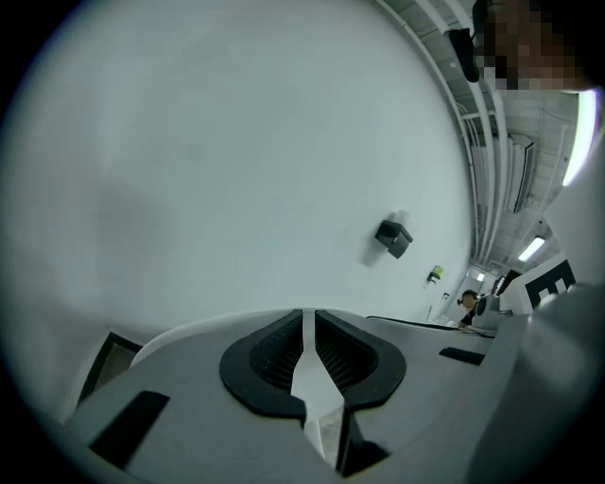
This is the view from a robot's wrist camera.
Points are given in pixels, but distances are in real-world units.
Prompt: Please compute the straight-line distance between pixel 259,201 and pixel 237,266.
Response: 220 millimeters

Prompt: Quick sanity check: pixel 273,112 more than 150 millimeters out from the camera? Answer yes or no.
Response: yes

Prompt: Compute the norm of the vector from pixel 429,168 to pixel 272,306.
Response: 1205 millimeters

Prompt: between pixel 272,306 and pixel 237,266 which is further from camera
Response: pixel 272,306

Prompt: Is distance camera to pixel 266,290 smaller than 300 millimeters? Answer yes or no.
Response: no

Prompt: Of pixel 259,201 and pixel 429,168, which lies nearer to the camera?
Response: pixel 259,201

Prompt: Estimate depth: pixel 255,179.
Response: 383 millimeters

